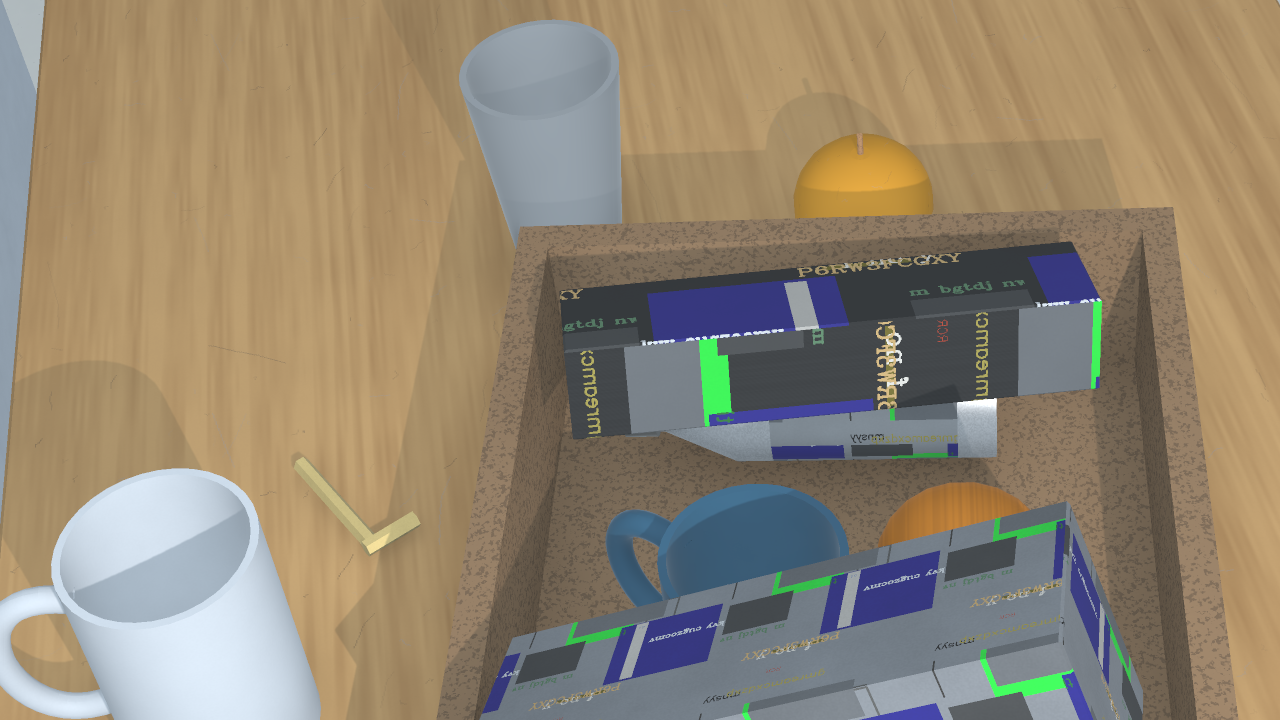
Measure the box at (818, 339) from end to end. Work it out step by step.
Real size ≈ 19.6 cm
Endpoints: (565, 365), (1101, 312)
Apparent size = √((1101 - 565)² + (365 - 312)²) = 539 px
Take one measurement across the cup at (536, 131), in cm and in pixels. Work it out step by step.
Real size ≈ 6.0 cm
Endpoints: (480, 144), (619, 112)
Apparent size = √((619 - 480)² + (144 - 112)²) = 143 px
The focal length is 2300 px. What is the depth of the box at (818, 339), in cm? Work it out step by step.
Distance from the camera = focal length · real size / apparent size = 2300 · 19.6 / 539 = 83.6 cm
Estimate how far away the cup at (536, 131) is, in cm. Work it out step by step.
Distance from the camera = focal length · real size / apparent size = 2300 · 6.0 / 143 = 96.5 cm
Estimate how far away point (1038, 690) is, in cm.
64.2
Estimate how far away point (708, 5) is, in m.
1.153
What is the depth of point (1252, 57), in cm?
107.8
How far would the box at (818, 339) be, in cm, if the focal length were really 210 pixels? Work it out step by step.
Distance from the camera = focal length · real size / apparent size = 210 · 19.6 / 539 = 7.6 cm
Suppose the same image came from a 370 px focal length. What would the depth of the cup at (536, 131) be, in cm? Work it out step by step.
Distance from the camera = focal length · real size / apparent size = 370 · 6.0 / 143 = 15.5 cm
